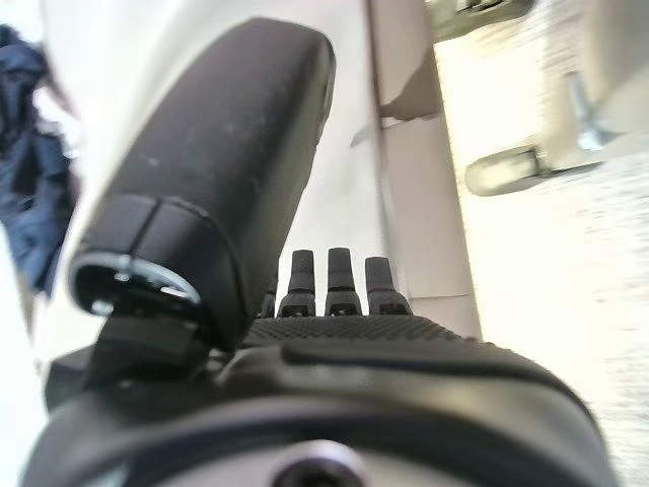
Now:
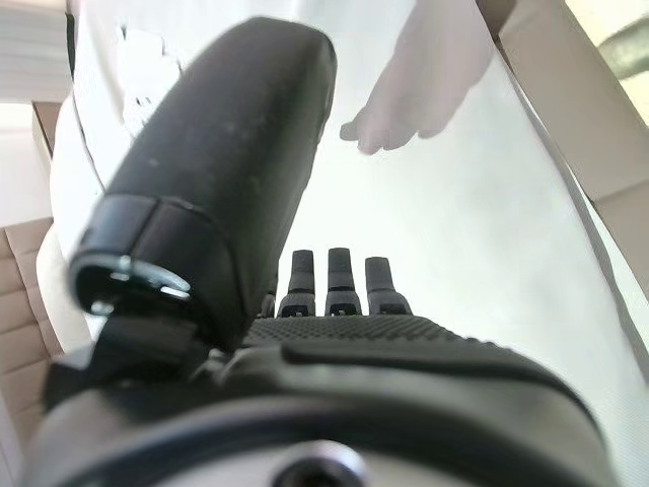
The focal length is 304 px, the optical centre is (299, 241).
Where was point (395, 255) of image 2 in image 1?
hidden
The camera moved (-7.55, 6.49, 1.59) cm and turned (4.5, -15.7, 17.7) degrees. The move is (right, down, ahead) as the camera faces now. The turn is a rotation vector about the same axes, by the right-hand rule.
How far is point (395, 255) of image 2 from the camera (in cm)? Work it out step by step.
Match in image 1: hidden, so can't triangulate
Estimated depth ≈ 33.6 cm
